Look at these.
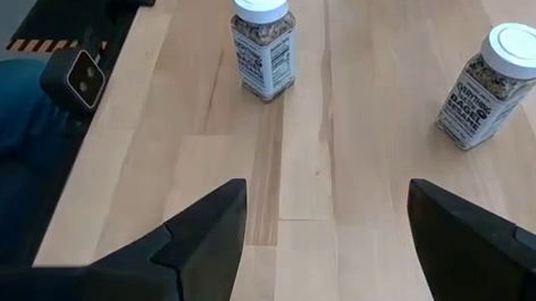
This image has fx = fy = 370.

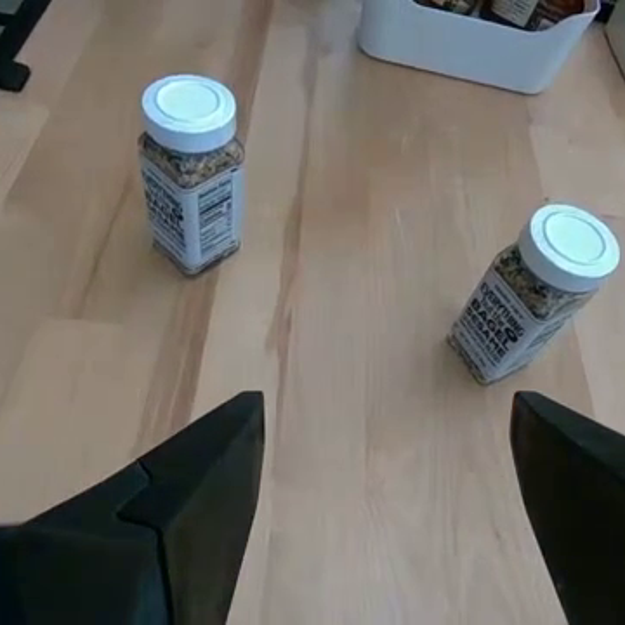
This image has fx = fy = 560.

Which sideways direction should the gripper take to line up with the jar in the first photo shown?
Right

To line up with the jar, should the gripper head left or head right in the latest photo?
Right

